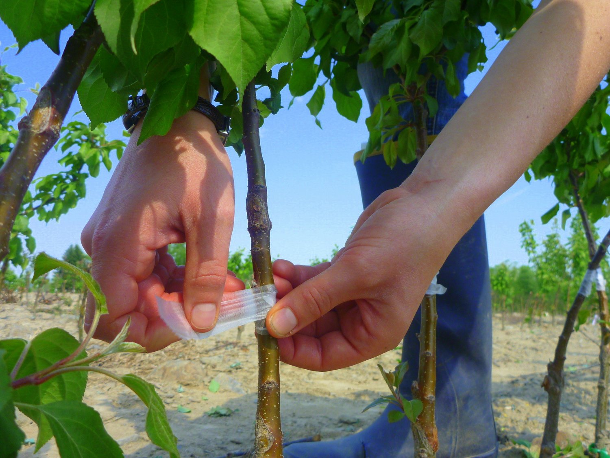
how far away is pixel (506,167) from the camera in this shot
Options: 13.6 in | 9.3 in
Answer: 13.6 in
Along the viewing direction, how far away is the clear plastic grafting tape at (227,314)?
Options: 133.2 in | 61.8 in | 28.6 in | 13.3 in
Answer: 13.3 in
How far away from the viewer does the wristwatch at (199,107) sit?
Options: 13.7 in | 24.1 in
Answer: 13.7 in
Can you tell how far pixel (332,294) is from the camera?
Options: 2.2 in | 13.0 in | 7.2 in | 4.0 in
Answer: 13.0 in
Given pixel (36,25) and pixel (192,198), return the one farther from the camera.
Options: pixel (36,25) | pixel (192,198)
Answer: pixel (192,198)
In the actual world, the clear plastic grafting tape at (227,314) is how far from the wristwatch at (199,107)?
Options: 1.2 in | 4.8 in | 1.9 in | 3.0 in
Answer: 4.8 in
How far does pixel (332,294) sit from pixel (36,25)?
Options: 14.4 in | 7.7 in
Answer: 7.7 in
